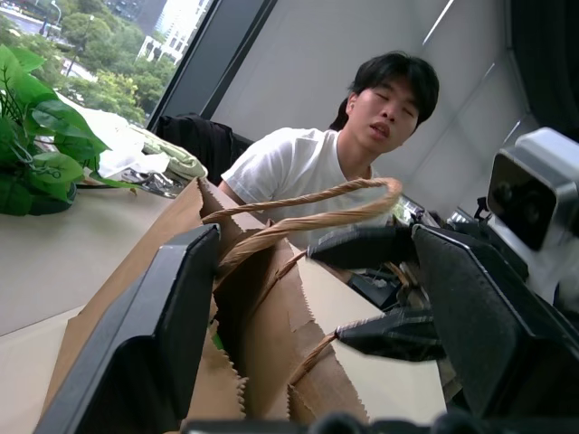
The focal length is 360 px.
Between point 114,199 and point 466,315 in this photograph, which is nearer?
point 466,315

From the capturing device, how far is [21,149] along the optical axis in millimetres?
328

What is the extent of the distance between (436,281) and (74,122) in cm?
42.1

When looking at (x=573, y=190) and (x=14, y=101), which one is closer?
(x=573, y=190)

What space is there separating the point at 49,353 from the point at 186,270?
22.7 centimetres

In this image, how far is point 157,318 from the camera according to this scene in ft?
0.203

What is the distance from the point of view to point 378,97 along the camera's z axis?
0.845 m

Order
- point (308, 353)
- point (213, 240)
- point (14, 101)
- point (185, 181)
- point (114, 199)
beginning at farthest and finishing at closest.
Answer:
point (185, 181) → point (114, 199) → point (14, 101) → point (308, 353) → point (213, 240)

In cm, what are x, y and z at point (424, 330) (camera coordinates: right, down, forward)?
(5.8, 4.7, 15.0)

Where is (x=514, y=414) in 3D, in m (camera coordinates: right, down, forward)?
(0.043, 0.037, 0.066)

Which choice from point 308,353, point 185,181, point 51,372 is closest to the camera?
point 308,353

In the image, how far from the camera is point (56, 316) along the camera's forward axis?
265mm

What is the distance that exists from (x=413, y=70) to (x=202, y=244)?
2.847ft

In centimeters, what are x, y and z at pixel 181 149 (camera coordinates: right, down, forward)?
(-23.4, -15.2, 77.6)

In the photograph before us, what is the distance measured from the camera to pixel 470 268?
0.075m

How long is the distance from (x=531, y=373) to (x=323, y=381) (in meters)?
0.084

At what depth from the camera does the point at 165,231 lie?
0.183m

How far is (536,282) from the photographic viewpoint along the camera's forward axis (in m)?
0.174

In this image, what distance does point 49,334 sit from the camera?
24.8 centimetres

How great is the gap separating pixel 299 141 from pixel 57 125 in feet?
1.940

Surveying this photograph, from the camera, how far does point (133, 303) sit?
0.066 meters

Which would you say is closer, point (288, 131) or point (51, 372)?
point (51, 372)

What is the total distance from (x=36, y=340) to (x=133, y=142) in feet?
1.477
